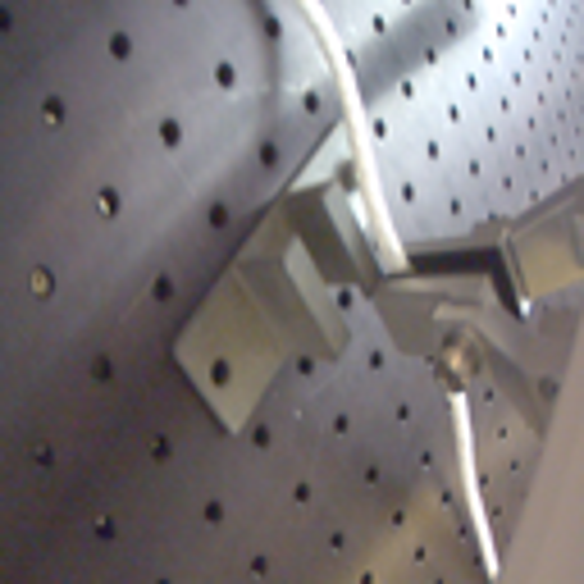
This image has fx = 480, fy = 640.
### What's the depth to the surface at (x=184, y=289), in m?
It's about 0.14 meters away.

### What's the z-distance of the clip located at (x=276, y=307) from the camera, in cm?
I'd say 14 centimeters.

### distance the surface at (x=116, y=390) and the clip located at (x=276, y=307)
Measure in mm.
I get 49 millimeters.

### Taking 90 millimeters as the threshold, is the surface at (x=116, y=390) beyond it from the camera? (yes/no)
yes

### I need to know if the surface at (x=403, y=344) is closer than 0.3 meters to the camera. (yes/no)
yes

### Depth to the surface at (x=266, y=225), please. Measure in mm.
I'd say 146 millimeters.

